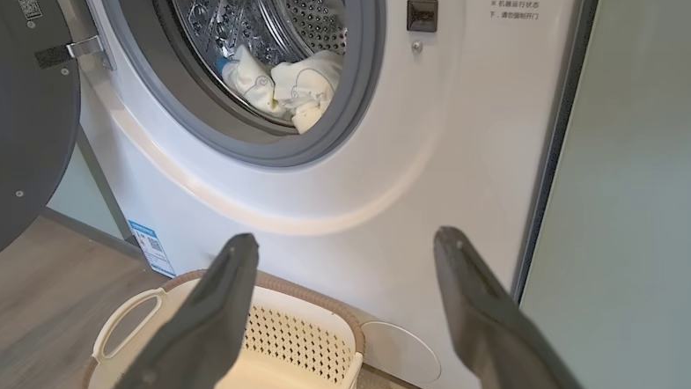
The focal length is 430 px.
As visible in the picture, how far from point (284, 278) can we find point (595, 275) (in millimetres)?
357

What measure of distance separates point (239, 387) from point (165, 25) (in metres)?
0.48

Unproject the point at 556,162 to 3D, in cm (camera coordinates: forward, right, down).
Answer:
(29.9, 14.5, -2.2)

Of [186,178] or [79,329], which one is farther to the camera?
[79,329]

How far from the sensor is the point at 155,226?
66.5cm

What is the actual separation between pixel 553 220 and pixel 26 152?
0.53 meters

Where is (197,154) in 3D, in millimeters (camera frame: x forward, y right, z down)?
(527, -181, -48)

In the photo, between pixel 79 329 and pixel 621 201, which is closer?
pixel 621 201

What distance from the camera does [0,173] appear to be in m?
0.45

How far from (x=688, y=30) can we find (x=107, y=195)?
75.7 centimetres

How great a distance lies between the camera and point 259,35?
52.2cm

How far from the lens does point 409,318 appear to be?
479 mm

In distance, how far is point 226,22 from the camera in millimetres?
517

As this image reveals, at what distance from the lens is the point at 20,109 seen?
0.45 meters

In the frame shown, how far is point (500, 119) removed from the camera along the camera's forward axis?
0.30m

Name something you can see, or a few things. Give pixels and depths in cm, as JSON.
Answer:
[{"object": "washing machine", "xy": [402, 164], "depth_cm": 37.8}, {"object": "clothes", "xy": [292, 84], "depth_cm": 49.2}, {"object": "basket", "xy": [315, 309], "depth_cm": 53.6}]

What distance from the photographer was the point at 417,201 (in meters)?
0.38
